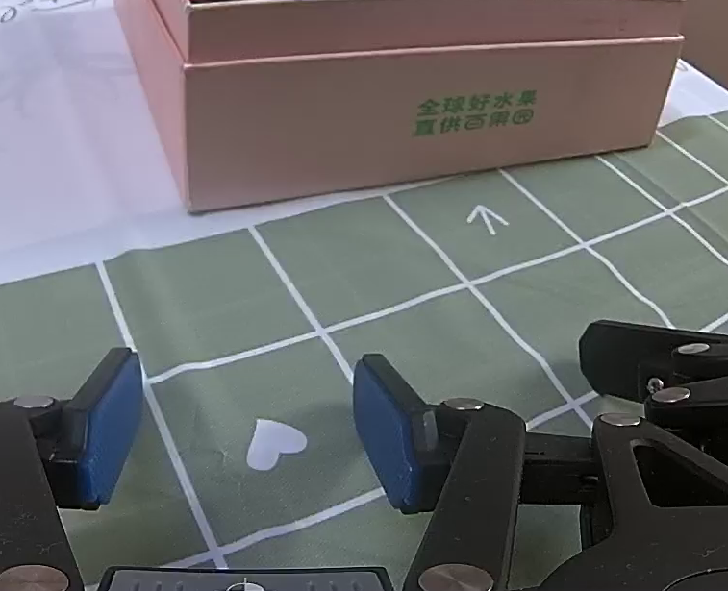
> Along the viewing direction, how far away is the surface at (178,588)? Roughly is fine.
Approximately 0.06 meters
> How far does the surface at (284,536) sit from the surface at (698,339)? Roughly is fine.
Approximately 0.10 meters
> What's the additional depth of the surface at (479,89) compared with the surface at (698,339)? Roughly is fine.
Approximately 0.08 meters
